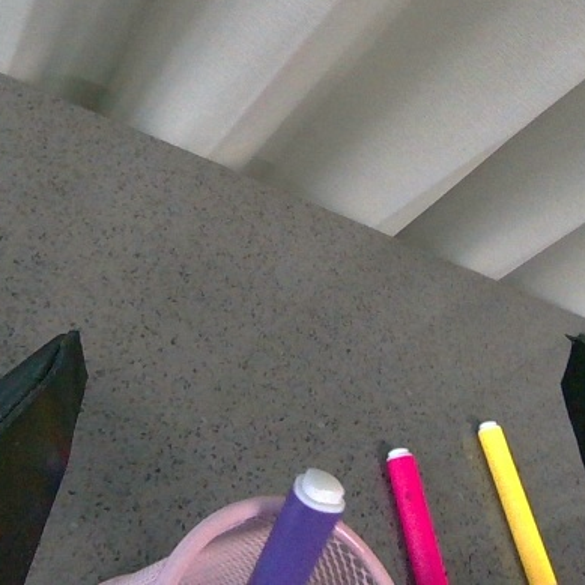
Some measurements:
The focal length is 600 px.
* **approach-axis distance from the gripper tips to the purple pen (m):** 0.010
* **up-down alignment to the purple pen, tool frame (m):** 0.056 down
